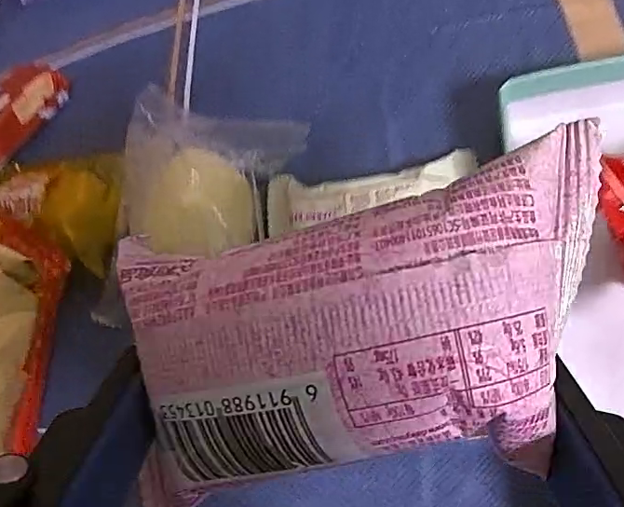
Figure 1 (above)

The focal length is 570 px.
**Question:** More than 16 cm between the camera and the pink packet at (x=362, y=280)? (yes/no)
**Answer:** no

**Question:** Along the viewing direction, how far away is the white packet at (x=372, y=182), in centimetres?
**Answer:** Roughly 22.1 cm.

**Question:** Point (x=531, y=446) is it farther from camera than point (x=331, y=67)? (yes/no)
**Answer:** no

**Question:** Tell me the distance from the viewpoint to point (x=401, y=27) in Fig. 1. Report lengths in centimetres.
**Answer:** 25.8 cm or so.

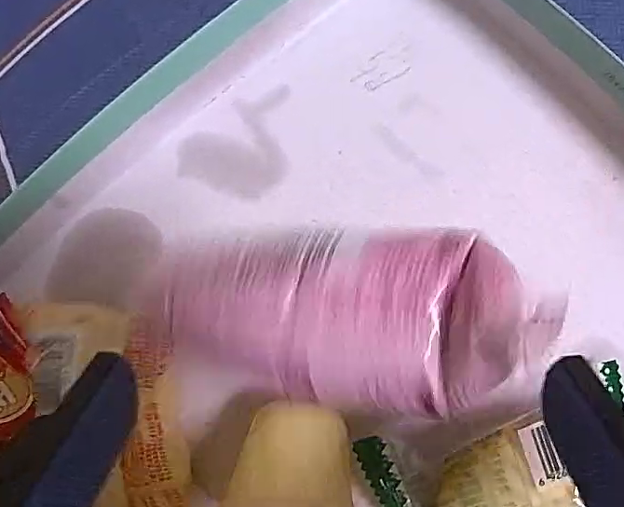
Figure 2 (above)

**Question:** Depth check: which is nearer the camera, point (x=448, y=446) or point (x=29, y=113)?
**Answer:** Closer: point (x=448, y=446)

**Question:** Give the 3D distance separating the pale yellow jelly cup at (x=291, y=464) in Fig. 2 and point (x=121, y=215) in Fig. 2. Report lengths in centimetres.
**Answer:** Approximately 11.9 cm.

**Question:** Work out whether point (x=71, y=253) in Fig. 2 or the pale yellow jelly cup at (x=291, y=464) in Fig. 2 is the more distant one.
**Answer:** That's point (x=71, y=253) in Fig. 2.

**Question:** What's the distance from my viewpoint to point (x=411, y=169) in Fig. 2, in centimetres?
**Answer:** Roughly 18.7 cm.

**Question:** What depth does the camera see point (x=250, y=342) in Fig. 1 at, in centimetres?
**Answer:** 9.5 cm.

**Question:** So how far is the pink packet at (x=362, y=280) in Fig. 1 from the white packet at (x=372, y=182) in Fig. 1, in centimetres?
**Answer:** The distance is about 13.5 cm.

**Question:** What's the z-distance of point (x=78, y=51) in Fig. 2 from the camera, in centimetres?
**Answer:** Its depth is about 24.6 cm.

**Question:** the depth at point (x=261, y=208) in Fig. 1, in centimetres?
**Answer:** The camera is 23.6 cm from point (x=261, y=208) in Fig. 1.

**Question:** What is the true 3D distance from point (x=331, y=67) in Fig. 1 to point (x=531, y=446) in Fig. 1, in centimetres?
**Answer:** ~21.5 cm

